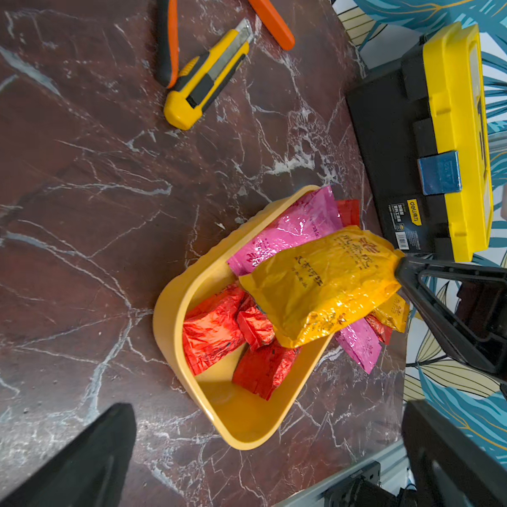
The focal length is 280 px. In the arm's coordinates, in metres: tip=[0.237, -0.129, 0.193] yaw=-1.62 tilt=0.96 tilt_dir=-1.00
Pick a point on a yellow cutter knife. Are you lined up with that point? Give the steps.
Yellow cutter knife: at (205, 74)
Spot straight below the gripper: (86, 330)
Error right in the picture ~ 0.089 m
Error up in the picture ~ 0.213 m
Picture right, in the arm's axes = (cos(yaw), sin(yaw)) = (cos(-1.62), sin(-1.62)) = (-0.049, -0.999)
Picture up, in the arm's axes = (-sin(yaw), cos(yaw)) = (0.999, -0.049)
Move = error right * picture right + error up * picture up = 0.089 * (-0.049, -0.999) + 0.213 * (0.999, -0.049) = (0.208, -0.099) m
Target = tip + move = (0.237, -0.129) + (0.208, -0.099) = (0.445, -0.228) m
Distance to move = sqrt(0.208**2 + (-0.099)**2) = 0.230 m
Lined up (within 0.02 m)? 0.230 >= 0.02, so no
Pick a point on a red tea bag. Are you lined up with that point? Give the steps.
Red tea bag: at (265, 365)
Spot straight below the gripper: (86, 330)
Error right in the picture ~ 0.150 m
Error up in the picture ~ -0.053 m
Picture right, in the arm's axes = (cos(yaw), sin(yaw)) = (cos(-1.62), sin(-1.62)) = (-0.049, -0.999)
Picture up, in the arm's axes = (-sin(yaw), cos(yaw)) = (0.999, -0.049)
Move = error right * picture right + error up * picture up = 0.150 * (-0.049, -0.999) + (-0.053) * (0.999, -0.049) = (-0.060, -0.147) m
Target = tip + move = (0.237, -0.129) + (-0.060, -0.147) = (0.177, -0.276) m
Distance to move = sqrt((-0.060)**2 + (-0.147)**2) = 0.159 m
Lined up (within 0.02 m)? 0.159 >= 0.02, so no
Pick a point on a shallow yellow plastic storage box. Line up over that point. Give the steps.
Shallow yellow plastic storage box: at (245, 418)
Spot straight below the gripper: (86, 330)
Error right in the picture ~ 0.121 m
Error up in the picture ~ -0.092 m
Picture right, in the arm's axes = (cos(yaw), sin(yaw)) = (cos(-1.62), sin(-1.62)) = (-0.049, -0.999)
Picture up, in the arm's axes = (-sin(yaw), cos(yaw)) = (0.999, -0.049)
Move = error right * picture right + error up * picture up = 0.121 * (-0.049, -0.999) + (-0.092) * (0.999, -0.049) = (-0.098, -0.116) m
Target = tip + move = (0.237, -0.129) + (-0.098, -0.116) = (0.139, -0.245) m
Distance to move = sqrt((-0.098)**2 + (-0.116)**2) = 0.152 m
Lined up before the move (within 0.02 m)? 0.152 >= 0.02, so no
